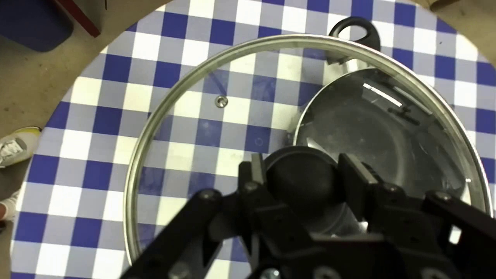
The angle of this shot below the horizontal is 82°.
